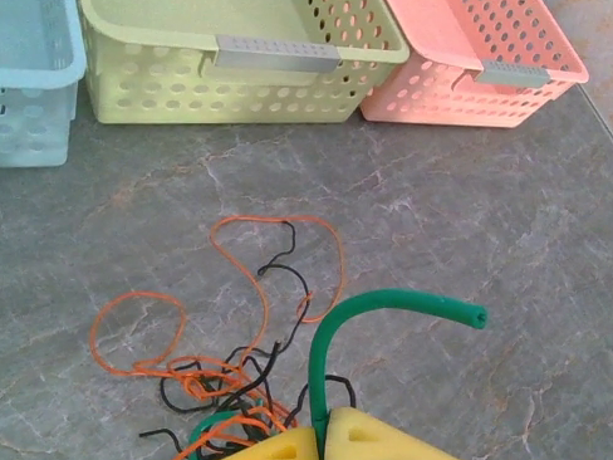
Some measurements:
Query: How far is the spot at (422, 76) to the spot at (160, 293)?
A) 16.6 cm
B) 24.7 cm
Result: B
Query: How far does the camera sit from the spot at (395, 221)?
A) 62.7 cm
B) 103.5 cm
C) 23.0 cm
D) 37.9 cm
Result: D
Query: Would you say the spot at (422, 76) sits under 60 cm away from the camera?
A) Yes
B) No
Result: A
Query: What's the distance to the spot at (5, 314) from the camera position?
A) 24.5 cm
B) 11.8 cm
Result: A
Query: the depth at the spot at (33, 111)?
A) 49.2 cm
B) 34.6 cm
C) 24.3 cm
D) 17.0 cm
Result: C
